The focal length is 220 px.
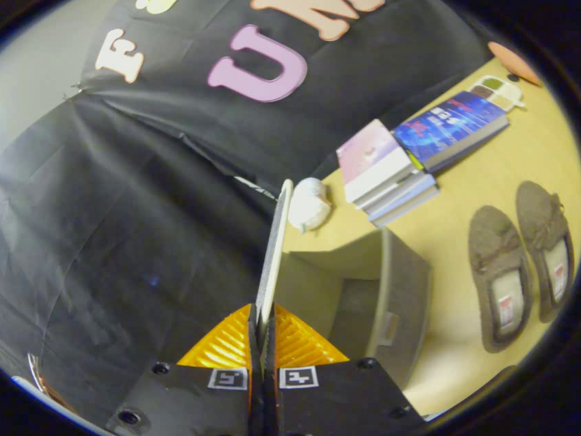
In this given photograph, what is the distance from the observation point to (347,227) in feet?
1.819

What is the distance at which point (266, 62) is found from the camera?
58.3 centimetres

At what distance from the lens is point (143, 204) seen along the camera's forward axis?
641mm

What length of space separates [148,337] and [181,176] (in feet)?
2.218

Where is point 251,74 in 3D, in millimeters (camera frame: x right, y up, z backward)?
(-118, 577, -628)

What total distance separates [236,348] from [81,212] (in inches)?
30.13

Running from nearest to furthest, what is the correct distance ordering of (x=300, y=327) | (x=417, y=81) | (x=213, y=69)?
1. (x=300, y=327)
2. (x=417, y=81)
3. (x=213, y=69)

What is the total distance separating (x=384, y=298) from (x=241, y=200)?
80.9 cm

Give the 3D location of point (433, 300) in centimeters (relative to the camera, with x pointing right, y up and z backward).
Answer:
(21.9, -13.8, -26.5)

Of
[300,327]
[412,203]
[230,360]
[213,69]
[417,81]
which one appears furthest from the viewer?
[213,69]

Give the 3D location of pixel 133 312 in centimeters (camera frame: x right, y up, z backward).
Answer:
(-46.3, -33.0, -49.5)

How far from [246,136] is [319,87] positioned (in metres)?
0.362

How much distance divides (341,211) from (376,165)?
0.716 feet

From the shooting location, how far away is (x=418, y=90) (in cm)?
55.6

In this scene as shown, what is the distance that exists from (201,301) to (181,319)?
99 mm

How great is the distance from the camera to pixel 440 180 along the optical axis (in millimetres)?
379

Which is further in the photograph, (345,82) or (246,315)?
(345,82)

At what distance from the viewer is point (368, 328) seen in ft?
1.056

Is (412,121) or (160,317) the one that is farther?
(160,317)

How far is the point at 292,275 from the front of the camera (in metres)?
0.346

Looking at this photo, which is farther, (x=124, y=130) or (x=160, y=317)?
(x=124, y=130)

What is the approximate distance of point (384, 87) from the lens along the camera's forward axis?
589mm

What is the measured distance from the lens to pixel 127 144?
0.669 m
